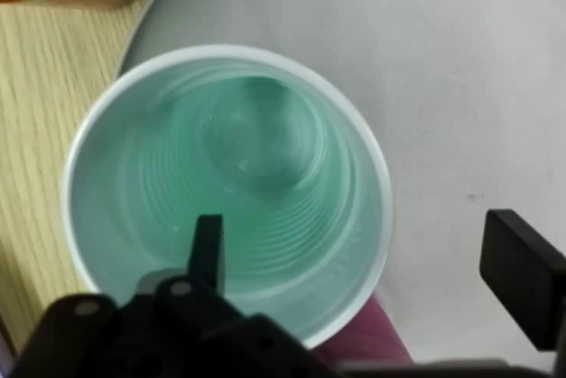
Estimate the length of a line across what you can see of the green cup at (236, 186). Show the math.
Real span ≈ 8.9 cm
Opposite edges: (71, 149), (392, 222)
Apparent span = sqrt((392 - 71)^2 + (222 - 149)^2) = 329 px
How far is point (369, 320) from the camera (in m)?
0.23
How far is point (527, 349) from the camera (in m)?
0.28
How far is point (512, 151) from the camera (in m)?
0.26
